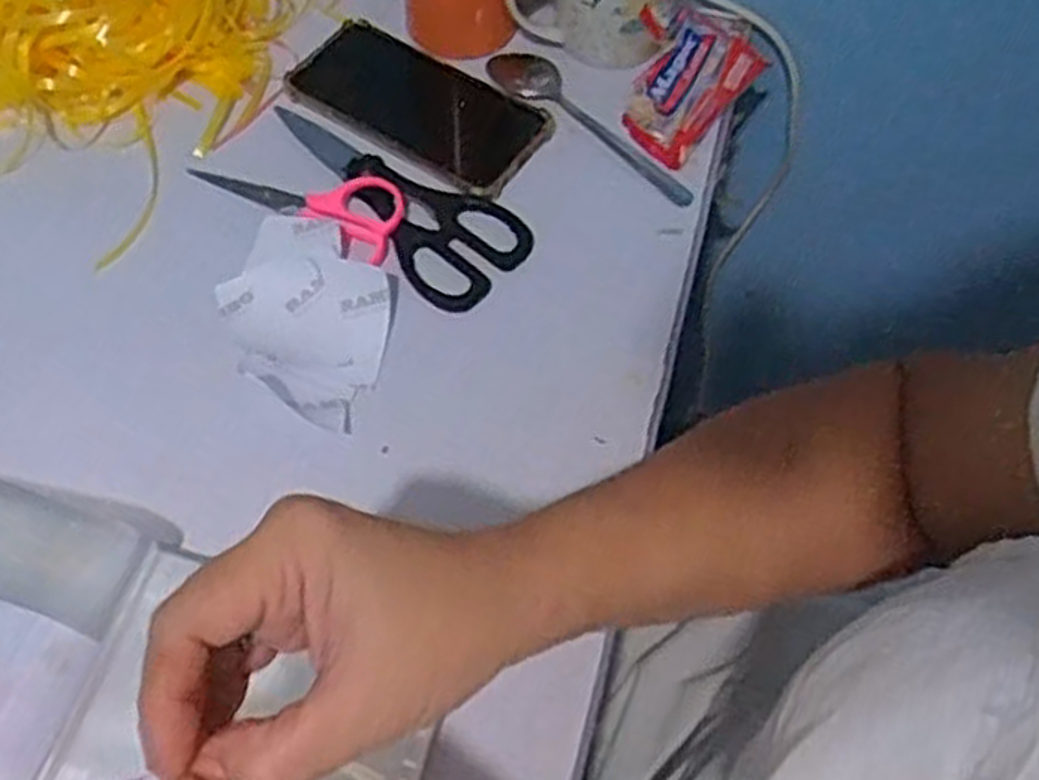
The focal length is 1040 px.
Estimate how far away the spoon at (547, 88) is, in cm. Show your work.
Opposite edges: (488, 59), (693, 195)
Real size parallel to the image plane ≈ 15.7 cm
Size in the image = sqrt((693 - 488)^2 + (195 - 59)^2) = 246 px
Distance = focal length * real size / size in the image = 1040 * 15.7 / 246 = 66.4 cm
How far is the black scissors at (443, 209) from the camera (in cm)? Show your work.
Opposite edges: (277, 114), (530, 228)
Real size parallel to the image plane ≈ 16.8 cm
Size in the image = sqrt((530 - 277)^2 + (228 - 114)^2) = 277 px
Distance = focal length * real size / size in the image = 1040 * 16.8 / 277 = 63.1 cm
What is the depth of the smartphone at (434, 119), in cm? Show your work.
Opposite edges: (309, 54), (525, 162)
Real size parallel to the image plane ≈ 15.6 cm
Size in the image = sqrt((525 - 309)^2 + (162 - 54)^2) = 241 px
Distance = focal length * real size / size in the image = 1040 * 15.6 / 241 = 67.3 cm
